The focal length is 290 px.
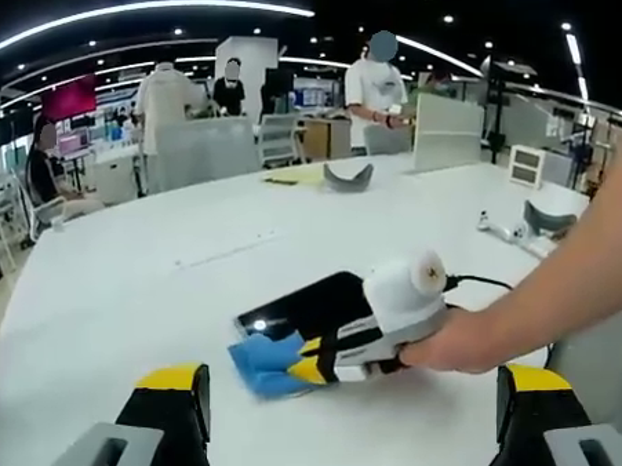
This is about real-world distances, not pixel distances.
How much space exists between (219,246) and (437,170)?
3.785ft

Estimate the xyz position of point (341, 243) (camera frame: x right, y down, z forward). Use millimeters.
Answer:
(66, 23, 640)

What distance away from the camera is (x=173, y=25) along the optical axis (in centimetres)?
378.2

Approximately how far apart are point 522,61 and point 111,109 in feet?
27.868

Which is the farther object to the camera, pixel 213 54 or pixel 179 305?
pixel 213 54

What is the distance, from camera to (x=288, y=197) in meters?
0.923

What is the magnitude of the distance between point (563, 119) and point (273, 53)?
604.7 centimetres

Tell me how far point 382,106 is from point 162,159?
131.8 centimetres

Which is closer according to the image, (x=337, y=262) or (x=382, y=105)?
(x=337, y=262)

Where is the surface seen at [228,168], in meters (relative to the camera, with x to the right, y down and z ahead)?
(-0.366, -0.279, 1.229)

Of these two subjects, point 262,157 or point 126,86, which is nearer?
point 262,157

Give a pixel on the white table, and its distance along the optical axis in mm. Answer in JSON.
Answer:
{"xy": [164, 302], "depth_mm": 452}

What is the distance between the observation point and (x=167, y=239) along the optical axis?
0.674m

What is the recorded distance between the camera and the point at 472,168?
1.449m

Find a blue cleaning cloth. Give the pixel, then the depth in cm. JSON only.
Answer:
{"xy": [264, 364], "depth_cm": 30.9}

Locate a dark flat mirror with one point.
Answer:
(309,304)

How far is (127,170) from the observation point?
229.1 centimetres

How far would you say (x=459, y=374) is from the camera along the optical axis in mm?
307

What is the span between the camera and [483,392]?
0.274 m

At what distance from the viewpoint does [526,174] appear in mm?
1175
